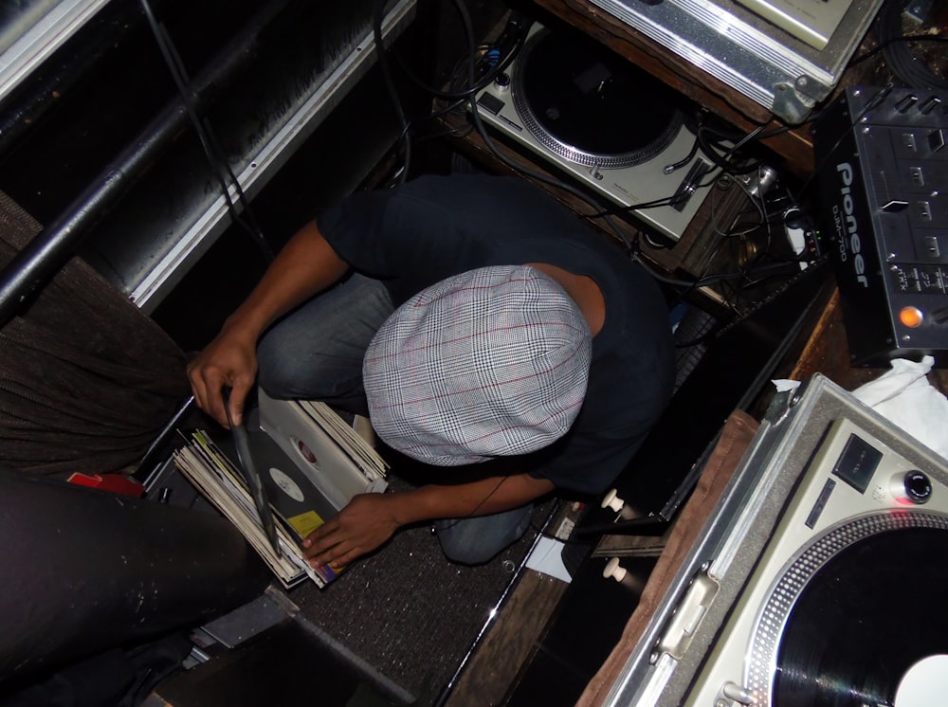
Q1. Measure the width of the plaid flat cap at 478,368 from the image. Give it in m.
A1. 0.2

Q2. Can you tell me whether the turntable at 602,127 or the plaid flat cap at 478,368 is closer to the camera?
A2. plaid flat cap

Q3. Estimate how far from the lens the turntable platter at 592,102 is. Give it in m.
A3. 1.5

